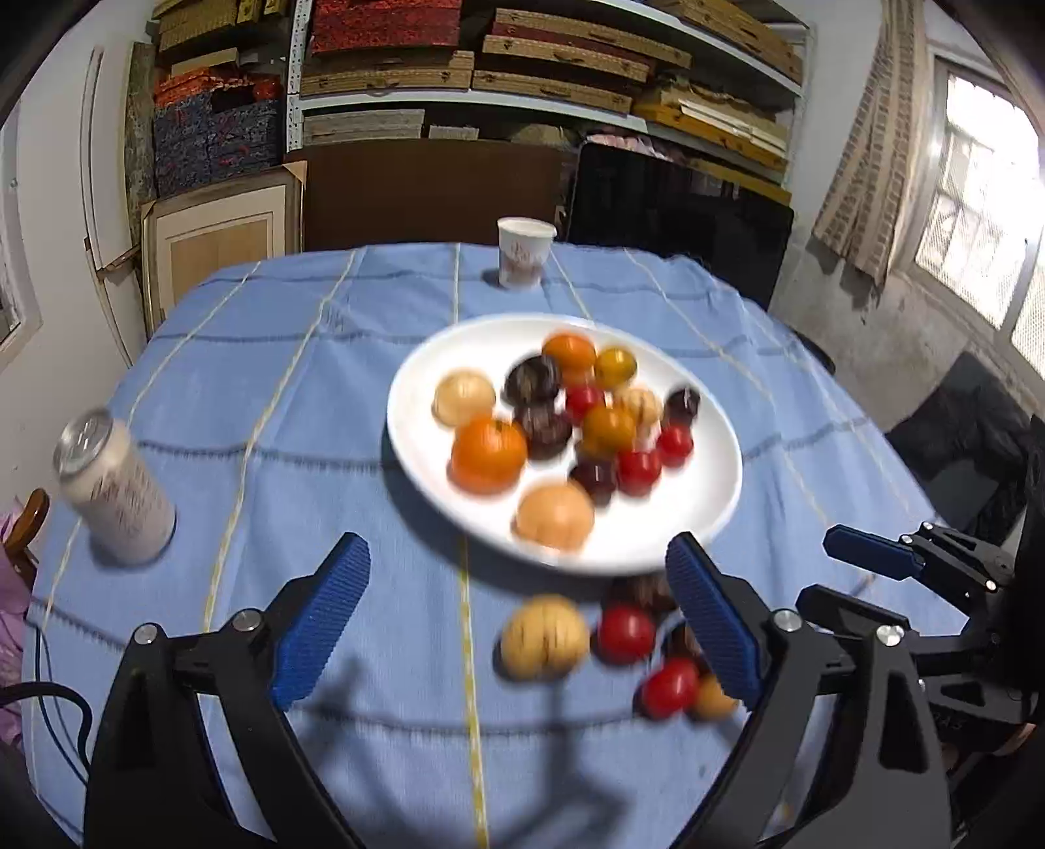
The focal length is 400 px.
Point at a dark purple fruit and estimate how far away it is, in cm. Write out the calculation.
Position in the image: (596, 475)
Edge pixels: (580, 459), (612, 494)
Span in pixels = sqrt((612 - 580)^2 + (494 - 459)^2) = 47 px
Real span: about 2.9 cm
Distance from the camera = focal length * real span / span in pixels = 400 * 2.9 / 47 = 24.7 cm
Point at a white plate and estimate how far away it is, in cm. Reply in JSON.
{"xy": [698, 496], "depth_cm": 25.7}
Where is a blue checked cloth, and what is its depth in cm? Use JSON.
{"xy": [252, 402], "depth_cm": 28.1}
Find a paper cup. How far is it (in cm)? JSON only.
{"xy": [524, 237], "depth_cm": 43.2}
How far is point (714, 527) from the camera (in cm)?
21.0
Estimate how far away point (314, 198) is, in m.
0.983
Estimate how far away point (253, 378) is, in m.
0.304
